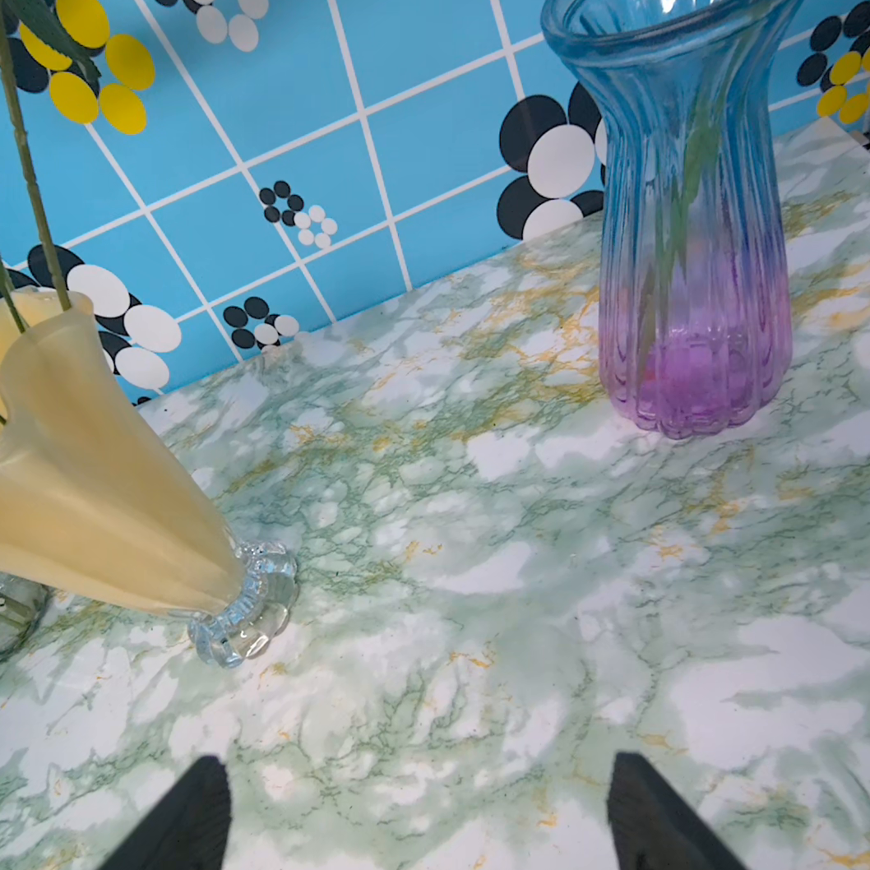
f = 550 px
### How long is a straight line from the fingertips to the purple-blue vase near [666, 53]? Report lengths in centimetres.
approx. 24.3 cm

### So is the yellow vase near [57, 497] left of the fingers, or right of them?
left

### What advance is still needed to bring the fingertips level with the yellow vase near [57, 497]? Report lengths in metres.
approx. 0.153 m

